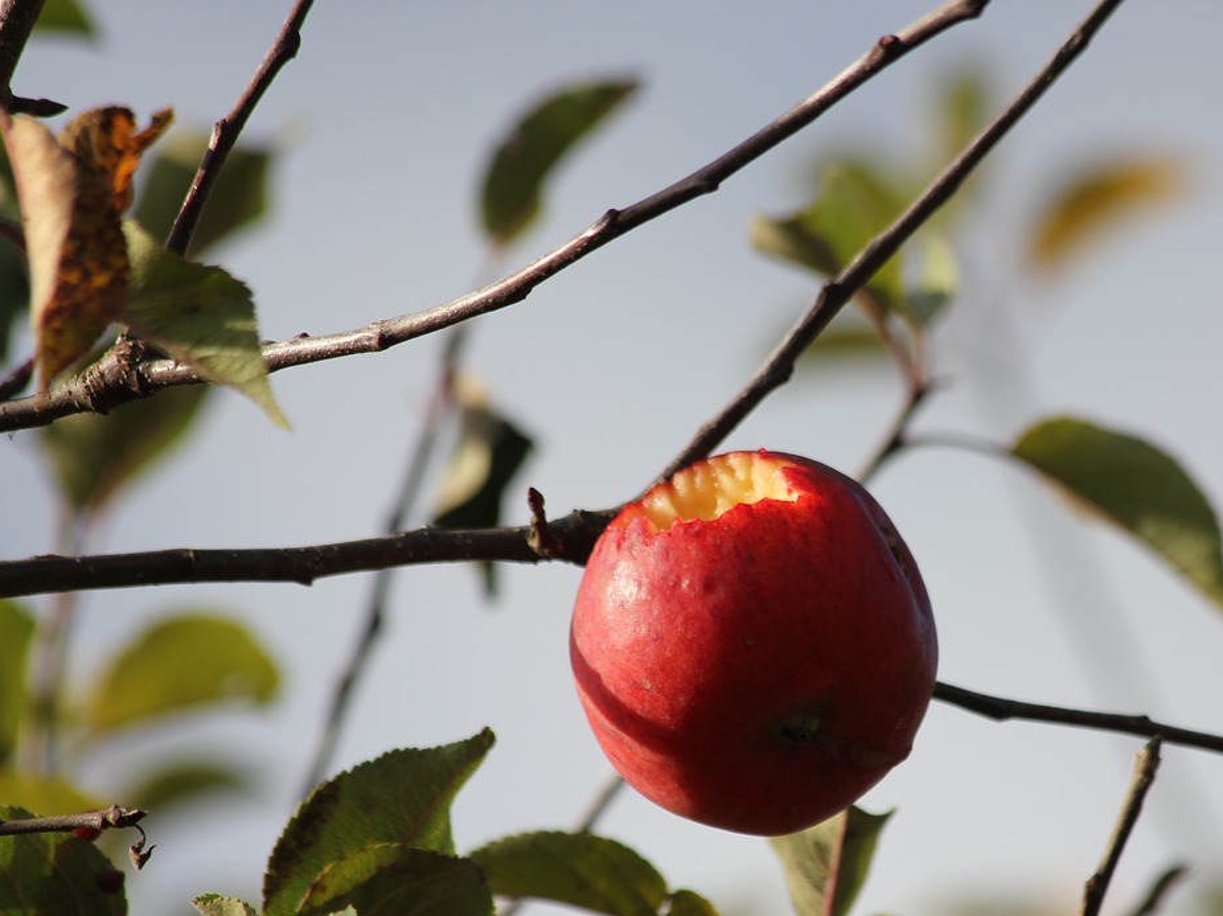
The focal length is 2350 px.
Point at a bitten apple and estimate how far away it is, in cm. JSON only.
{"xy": [755, 644], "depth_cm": 43.3}
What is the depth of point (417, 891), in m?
0.43
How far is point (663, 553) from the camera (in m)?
0.44
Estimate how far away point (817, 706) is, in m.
0.44
